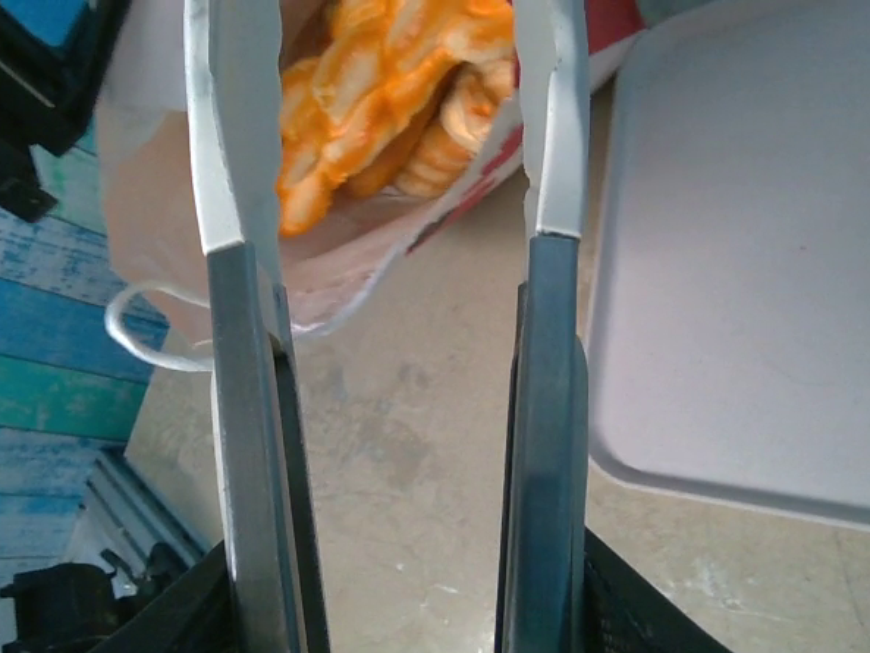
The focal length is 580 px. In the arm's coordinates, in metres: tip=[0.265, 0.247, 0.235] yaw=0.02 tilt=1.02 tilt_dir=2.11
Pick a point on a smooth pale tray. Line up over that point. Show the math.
Smooth pale tray: pixel (728, 344)
Going straight down, the gripper lands at: (409, 544)
Offset right in the picture ≈ 0.017 m
Offset up in the picture ≈ 0.095 m
Picture right, in the arm's axes = (cos(yaw), sin(yaw)) = (cos(0.02), sin(0.02)) = (1.000, 0.020)
Picture up, in the arm's axes = (-sin(yaw), cos(yaw)) = (-0.020, 1.000)
Move = offset right × picture right + offset up × picture up = 0.017 × (1.000, 0.020) + 0.095 × (-0.020, 1.000) = (0.015, 0.095) m
Target = tip + move = (0.265, 0.247) + (0.015, 0.095) = (0.280, 0.342) m
Length of the move = √(0.015² + 0.095²) = 0.096 m
Already lined up (within 0.02 m)? 0.096 ≥ 0.02, so no
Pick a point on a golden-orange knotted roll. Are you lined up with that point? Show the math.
Golden-orange knotted roll: pixel (357, 96)
Going straight down, the gripper lands at: (409, 544)
Offset right in the picture ≈ -0.088 m
Offset up in the picture ≈ 0.201 m
Picture right, in the arm's axes = (cos(yaw), sin(yaw)) = (cos(0.02), sin(0.02)) = (1.000, 0.020)
Picture up, in the arm's axes = (-sin(yaw), cos(yaw)) = (-0.020, 1.000)
Move = offset right × picture right + offset up × picture up = -0.088 × (1.000, 0.020) + 0.201 × (-0.020, 1.000) = (-0.092, 0.199) m
Target = tip + move = (0.265, 0.247) + (-0.092, 0.199) = (0.173, 0.446) m
Length of the move = √((-0.092)² + 0.199²) = 0.219 m
Lined up (within 0.02 m)? 0.219 ≥ 0.02, so no
